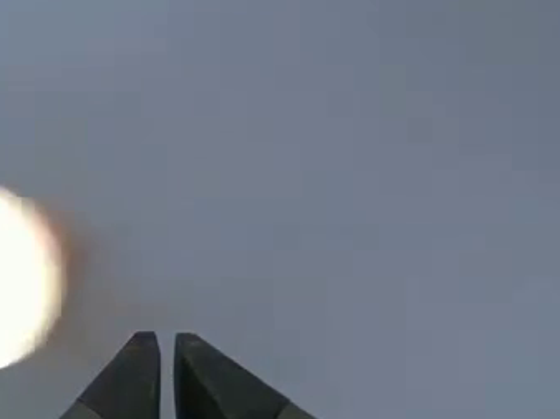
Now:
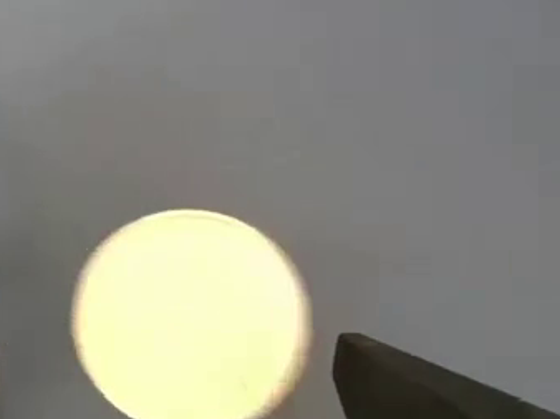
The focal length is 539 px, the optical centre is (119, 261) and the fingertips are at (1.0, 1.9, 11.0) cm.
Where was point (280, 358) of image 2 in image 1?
[34, 315]
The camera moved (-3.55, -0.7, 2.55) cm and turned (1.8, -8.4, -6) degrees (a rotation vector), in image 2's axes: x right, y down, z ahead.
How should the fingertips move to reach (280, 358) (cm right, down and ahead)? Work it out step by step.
Match in image 1: (34, 315)
Lens distortion: small
With the camera's turn undone = (34, 315) rotated by (-1.8, 8.4, 6) degrees = (107, 326)
Parallax in x = 107 - 280 = -173 px
Pixels from centre = 107 - 119 = -12 px
Depth = (focal length * move right - pixels from centre * move ahead) / parallax = (539 * (-3.55) - (-12) * 2.55) / (-173) = (-1913.45 - (-30.6)) / (-173) = -1882.85 / (-173) = 10.9 cm
Right of the camera = (x - centre x) * depth / focal length = (280 - 119) * 10.9 / 539 = 3.3 cm
Down from the camera = (y - centre y) * depth / focal length = (358 - 261) * 10.9 / 539 = 2.0 cm
Offset = (right, down, depth) - fingertips = (3.3, 2.0, 10.9) - (1.0, 1.9, 11.0) = (2.3, 0.1, -0.1) cm
If I closed now, would that point be between the fingertips? maybe
